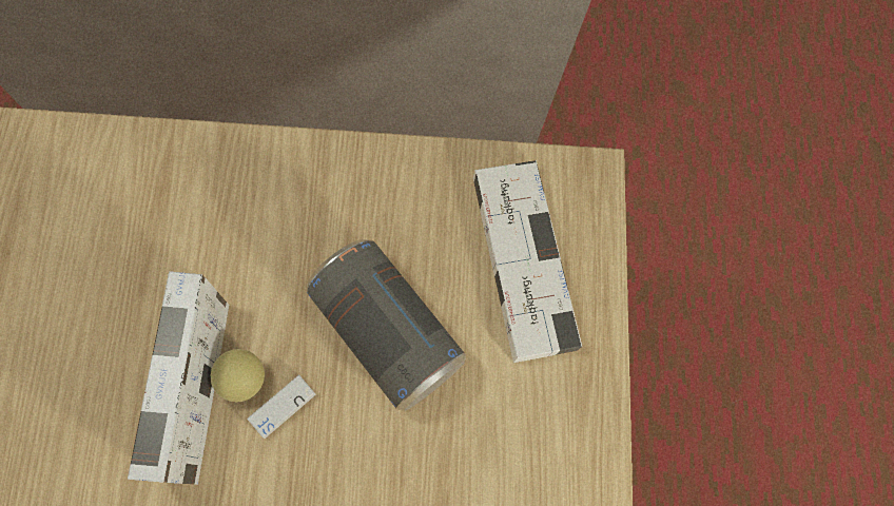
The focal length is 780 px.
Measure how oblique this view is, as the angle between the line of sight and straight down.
about 18°

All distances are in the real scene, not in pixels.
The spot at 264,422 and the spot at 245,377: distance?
about 0.041 meters

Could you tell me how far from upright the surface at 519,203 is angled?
about 90°

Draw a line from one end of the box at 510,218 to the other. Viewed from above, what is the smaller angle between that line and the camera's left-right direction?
about 79°

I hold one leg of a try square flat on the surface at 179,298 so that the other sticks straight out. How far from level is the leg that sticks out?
about 90°

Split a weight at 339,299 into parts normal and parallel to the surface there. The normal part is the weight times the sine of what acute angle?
about 55°

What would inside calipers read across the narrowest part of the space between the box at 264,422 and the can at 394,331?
about 0.044 meters

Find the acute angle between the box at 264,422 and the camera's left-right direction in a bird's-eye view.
about 42°

